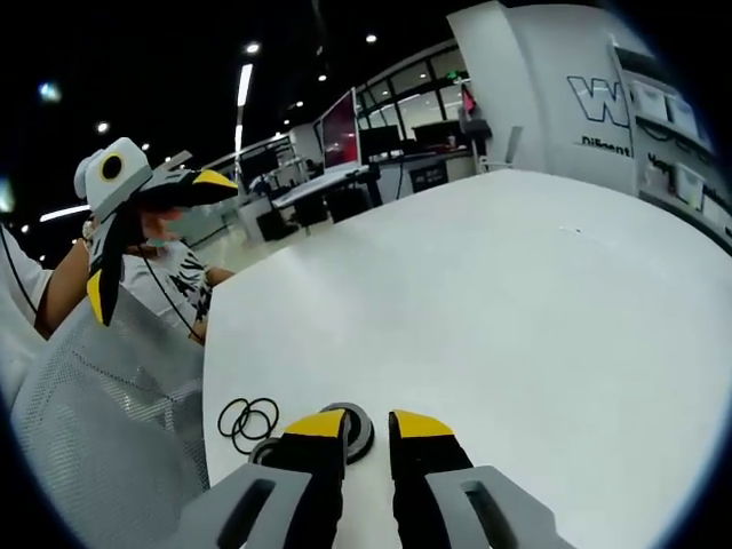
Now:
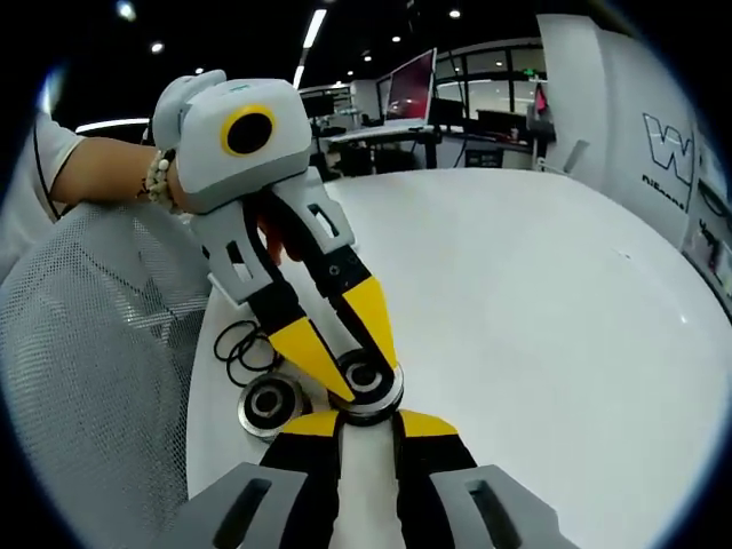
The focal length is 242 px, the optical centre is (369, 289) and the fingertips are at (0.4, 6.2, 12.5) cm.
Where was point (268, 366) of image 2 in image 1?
[265, 434]
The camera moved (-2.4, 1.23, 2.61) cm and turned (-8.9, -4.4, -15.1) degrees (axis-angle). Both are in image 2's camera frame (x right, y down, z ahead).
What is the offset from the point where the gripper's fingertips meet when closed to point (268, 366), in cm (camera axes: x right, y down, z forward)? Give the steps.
Match in image 1: (265, 434)
Lens distortion: too large to triangulate
Estimated depth ~ 15.1 cm
Right of the camera ~ -7.0 cm
Down from the camera ~ 5.3 cm
From the fingertips = (right, down, depth) - fingertips = (-7.0, 5.3, 15.1) - (0.4, 6.2, 12.5) = (-7.4, -0.9, 2.6) cm
Between the fingers? no
